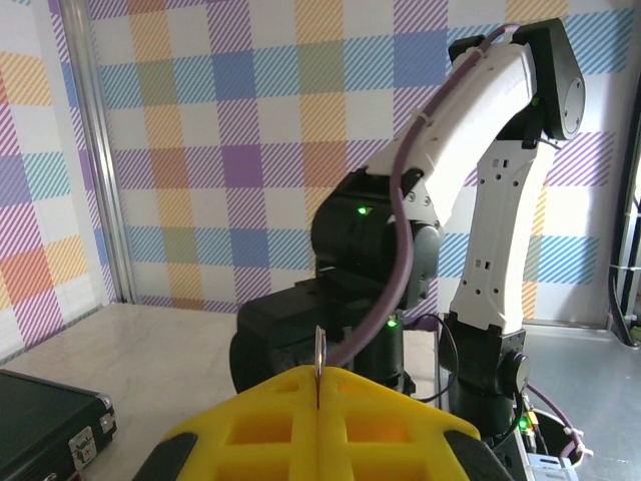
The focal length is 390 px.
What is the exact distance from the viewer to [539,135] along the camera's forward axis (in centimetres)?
34.6

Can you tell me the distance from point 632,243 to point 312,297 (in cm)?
64.1

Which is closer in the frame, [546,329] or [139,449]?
[139,449]

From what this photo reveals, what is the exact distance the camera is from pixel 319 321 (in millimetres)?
231

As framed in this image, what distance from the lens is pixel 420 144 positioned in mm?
283

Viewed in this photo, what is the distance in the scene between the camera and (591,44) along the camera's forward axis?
0.60 metres

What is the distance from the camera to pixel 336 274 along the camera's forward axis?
0.921 feet

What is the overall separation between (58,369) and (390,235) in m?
0.65

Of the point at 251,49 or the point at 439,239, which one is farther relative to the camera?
the point at 251,49

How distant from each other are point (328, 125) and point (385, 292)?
1.863 feet

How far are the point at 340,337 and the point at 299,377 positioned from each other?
0.16 m

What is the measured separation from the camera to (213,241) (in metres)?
0.88

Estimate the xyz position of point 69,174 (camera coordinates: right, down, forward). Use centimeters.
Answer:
(-51.8, -14.2, 82.4)

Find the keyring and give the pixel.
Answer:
(318, 363)

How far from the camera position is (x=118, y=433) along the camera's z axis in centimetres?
49.3

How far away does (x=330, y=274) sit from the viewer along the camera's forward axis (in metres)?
0.28

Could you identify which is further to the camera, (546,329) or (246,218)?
(246,218)

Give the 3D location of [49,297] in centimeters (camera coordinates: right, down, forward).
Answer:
(-53.3, 11.1, 78.3)
